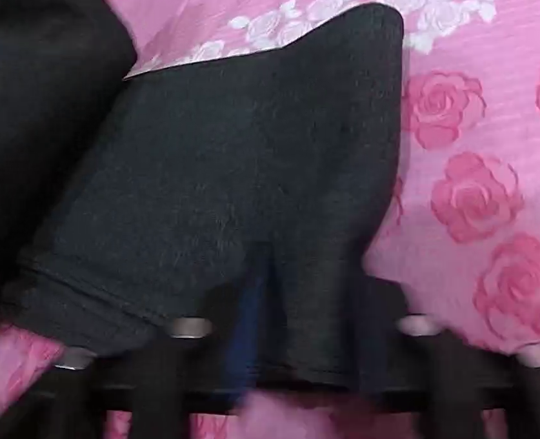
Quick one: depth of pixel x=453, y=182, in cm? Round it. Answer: Approximately 12 centimetres
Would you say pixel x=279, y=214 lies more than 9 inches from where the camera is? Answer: No
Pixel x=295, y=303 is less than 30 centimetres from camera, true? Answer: Yes
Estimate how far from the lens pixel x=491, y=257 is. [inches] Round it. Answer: Approximately 4 inches
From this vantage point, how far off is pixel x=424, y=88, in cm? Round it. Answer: Approximately 14 centimetres
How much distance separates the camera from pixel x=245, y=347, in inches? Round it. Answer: Approximately 3 inches
